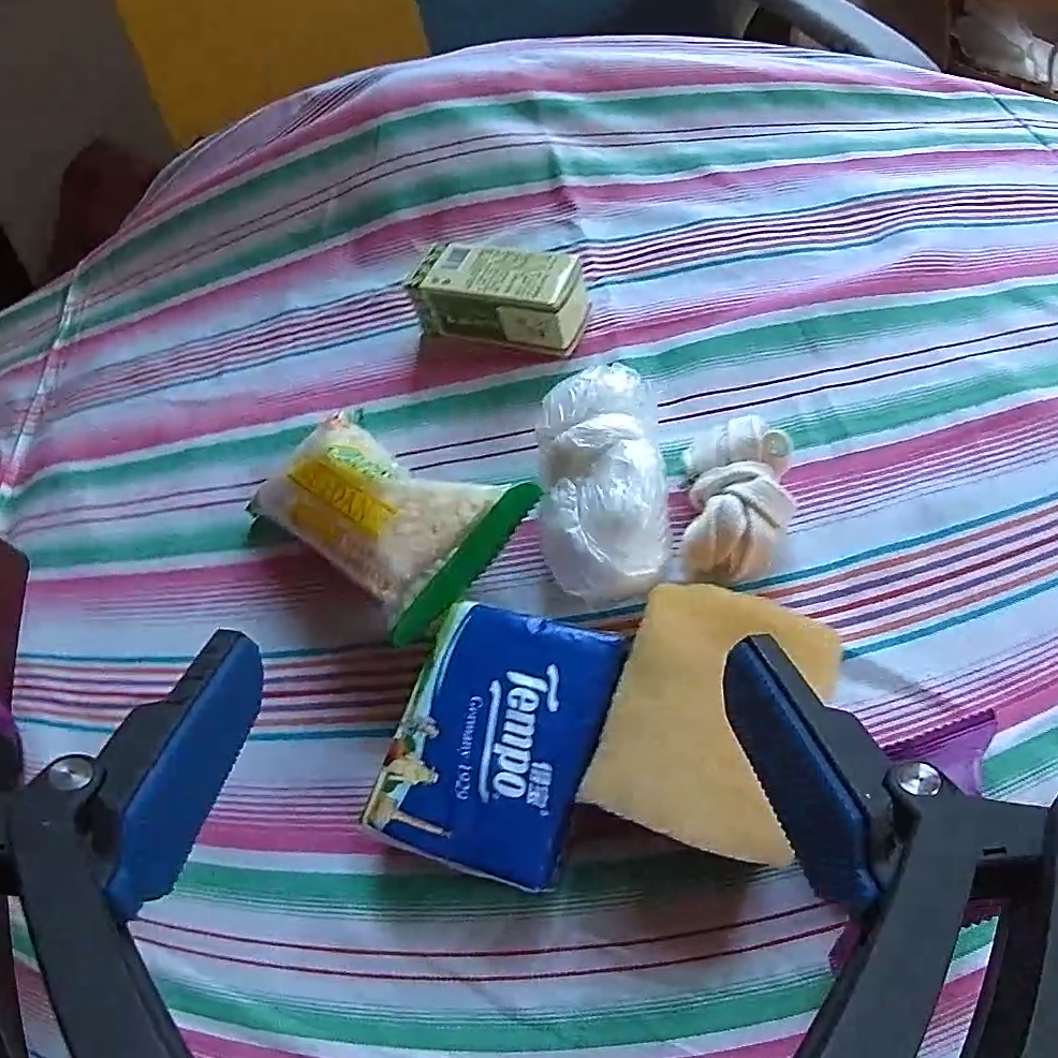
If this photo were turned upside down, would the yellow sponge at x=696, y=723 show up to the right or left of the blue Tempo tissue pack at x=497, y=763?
Left
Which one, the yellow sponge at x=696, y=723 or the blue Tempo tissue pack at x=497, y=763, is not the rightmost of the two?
The blue Tempo tissue pack
